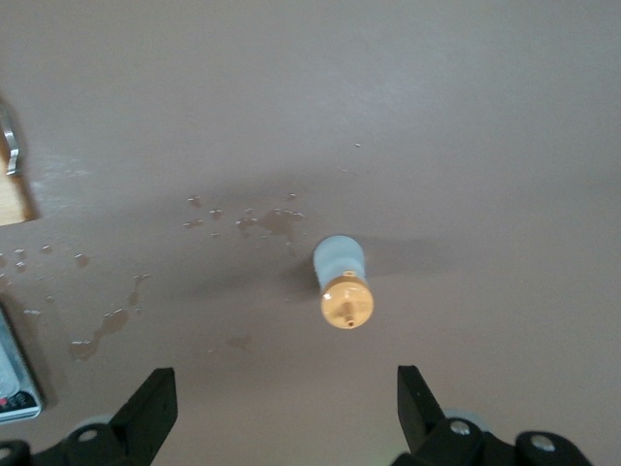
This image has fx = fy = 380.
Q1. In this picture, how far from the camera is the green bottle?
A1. Green bottle not visible.

